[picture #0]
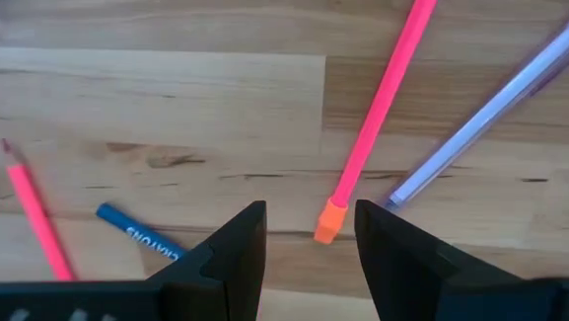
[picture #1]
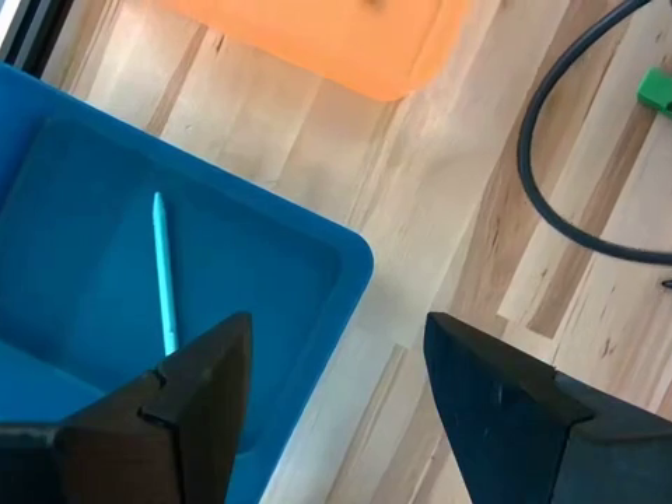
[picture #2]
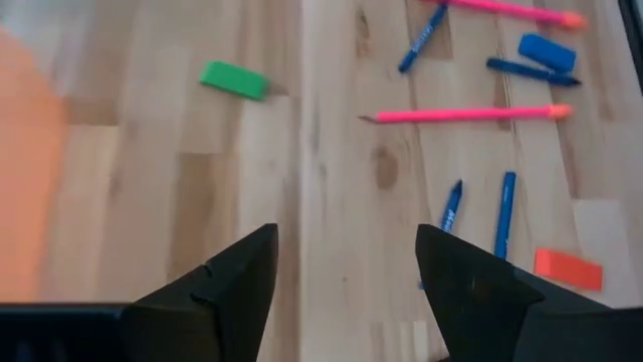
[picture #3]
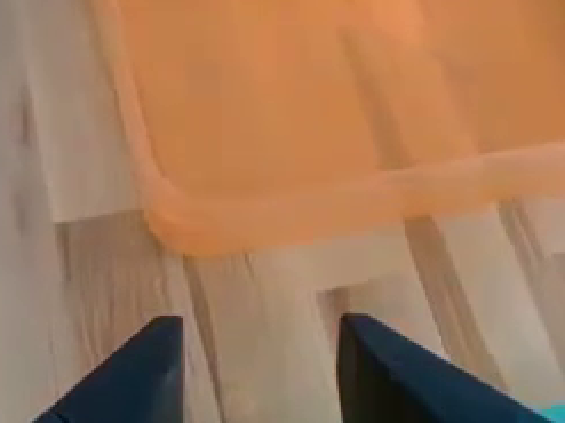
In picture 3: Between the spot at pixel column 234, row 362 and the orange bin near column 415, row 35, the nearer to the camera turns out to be the spot at pixel column 234, row 362.
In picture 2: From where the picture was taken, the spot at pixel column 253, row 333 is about 0.08 meters away.
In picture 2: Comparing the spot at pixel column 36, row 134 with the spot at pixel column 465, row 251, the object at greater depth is the spot at pixel column 36, row 134.
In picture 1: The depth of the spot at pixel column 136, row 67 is 0.31 meters.
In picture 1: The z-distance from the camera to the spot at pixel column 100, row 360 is 0.31 meters.
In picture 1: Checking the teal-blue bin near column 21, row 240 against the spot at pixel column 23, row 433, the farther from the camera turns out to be the teal-blue bin near column 21, row 240.
